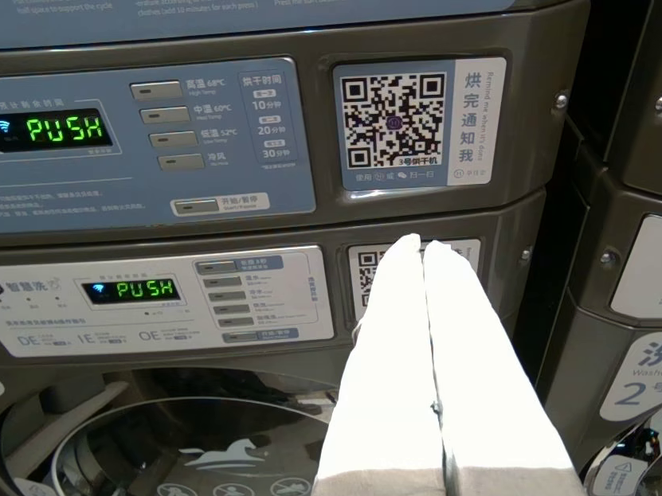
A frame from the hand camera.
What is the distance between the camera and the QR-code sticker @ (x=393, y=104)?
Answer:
about 30.9 cm
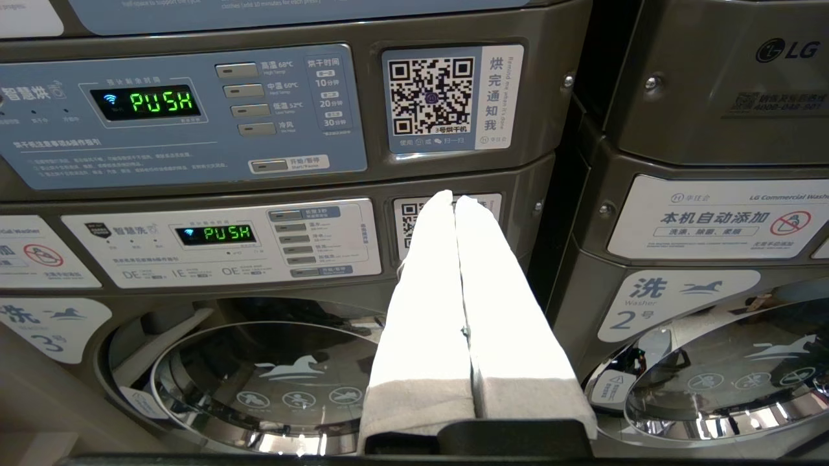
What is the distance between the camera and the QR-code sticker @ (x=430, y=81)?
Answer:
about 30.5 cm
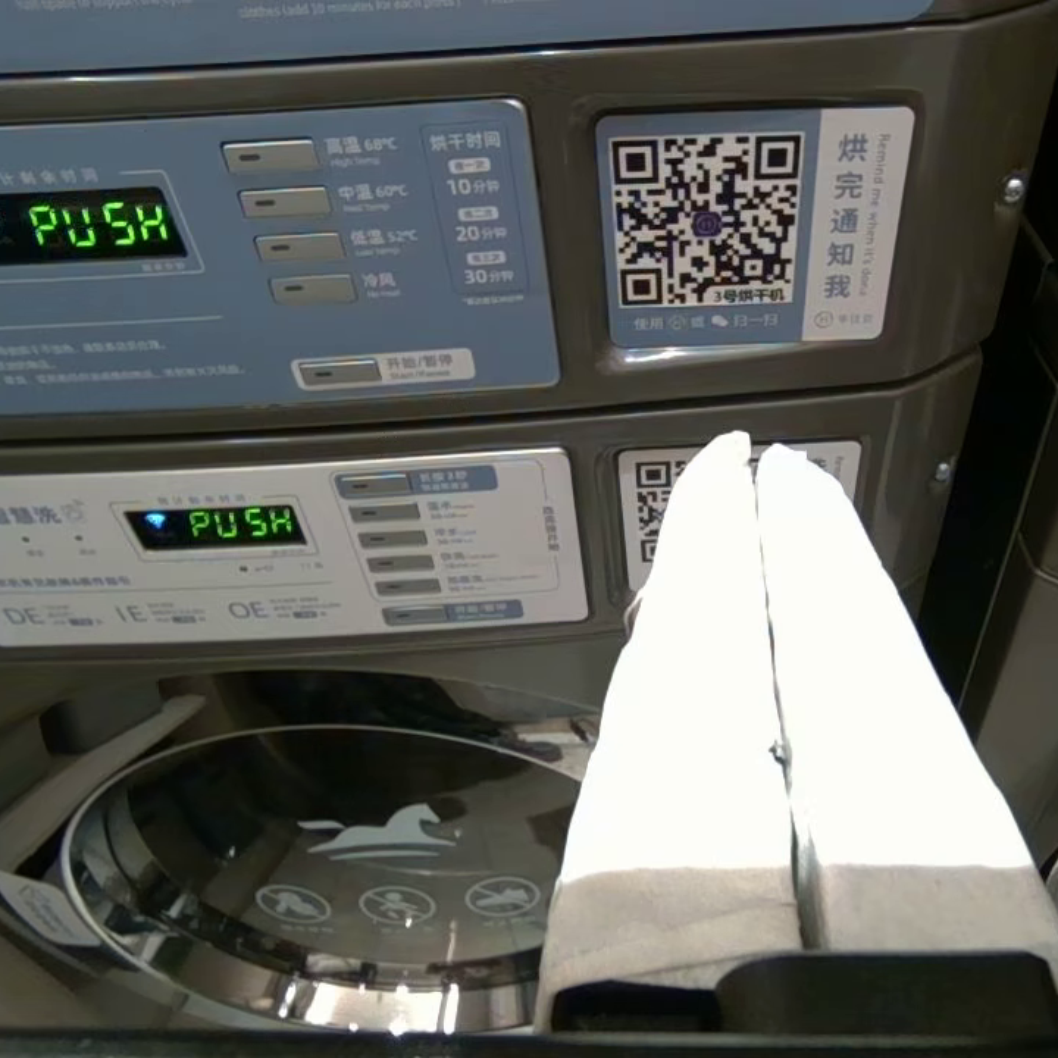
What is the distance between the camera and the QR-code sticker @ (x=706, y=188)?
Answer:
about 30.9 cm
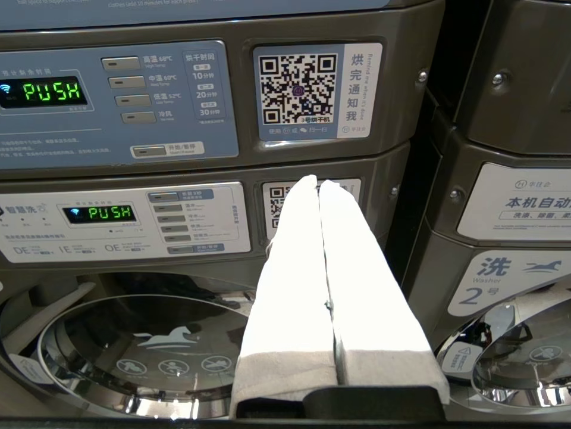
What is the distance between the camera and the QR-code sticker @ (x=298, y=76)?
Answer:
about 30.9 cm
